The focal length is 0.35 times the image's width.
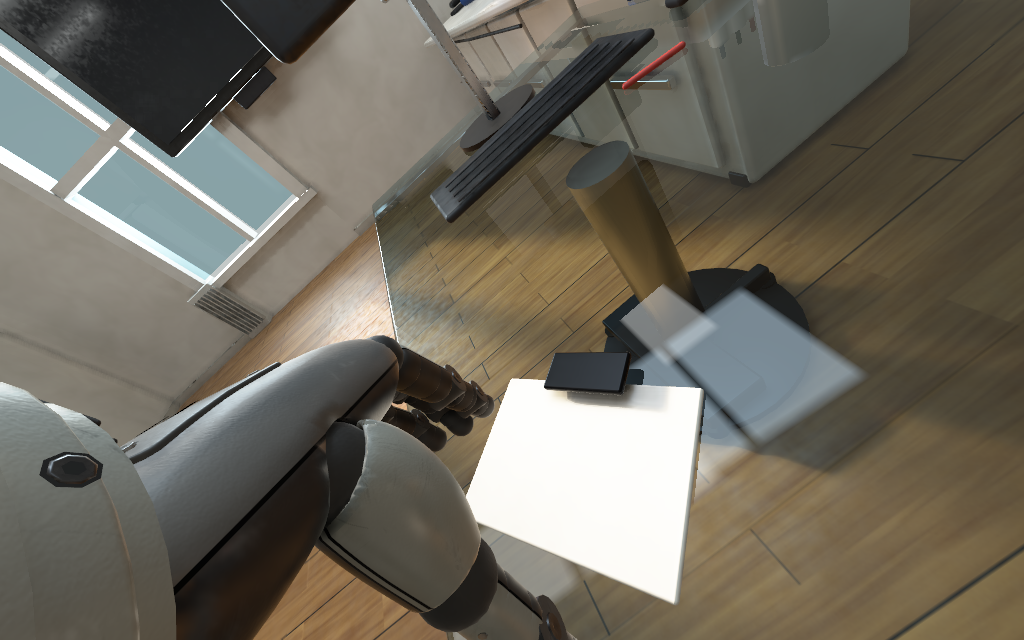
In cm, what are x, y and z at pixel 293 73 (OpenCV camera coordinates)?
(-205.3, -231.7, 358.8)

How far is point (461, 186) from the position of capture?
921 mm

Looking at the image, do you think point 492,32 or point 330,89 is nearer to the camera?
point 492,32

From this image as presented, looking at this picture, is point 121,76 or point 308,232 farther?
point 308,232

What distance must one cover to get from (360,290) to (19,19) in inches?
116.60

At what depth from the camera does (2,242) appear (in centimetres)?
348.5

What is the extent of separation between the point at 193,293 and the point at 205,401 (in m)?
5.42

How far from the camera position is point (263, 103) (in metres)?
3.62

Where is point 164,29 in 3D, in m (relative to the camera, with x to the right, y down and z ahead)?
(-2.721, -2.274, 2.989)

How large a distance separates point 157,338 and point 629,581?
5757 mm

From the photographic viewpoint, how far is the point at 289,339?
12.167 ft

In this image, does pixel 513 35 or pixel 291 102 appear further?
pixel 291 102

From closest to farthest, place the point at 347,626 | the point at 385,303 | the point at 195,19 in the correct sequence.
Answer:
the point at 347,626 < the point at 385,303 < the point at 195,19

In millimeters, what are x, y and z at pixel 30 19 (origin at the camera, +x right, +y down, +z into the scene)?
(-3463, -2161, 2746)

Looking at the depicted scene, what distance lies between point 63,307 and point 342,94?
356.9cm

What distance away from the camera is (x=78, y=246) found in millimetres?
3682

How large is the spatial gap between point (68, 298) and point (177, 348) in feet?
3.27

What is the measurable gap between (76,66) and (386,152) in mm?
2333

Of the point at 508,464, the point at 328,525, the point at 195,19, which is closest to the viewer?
the point at 328,525

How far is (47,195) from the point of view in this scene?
335.9 cm

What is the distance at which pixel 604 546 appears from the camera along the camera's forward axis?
0.30m

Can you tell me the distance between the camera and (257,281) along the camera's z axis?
438.0 centimetres

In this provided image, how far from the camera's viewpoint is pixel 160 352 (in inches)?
173.40
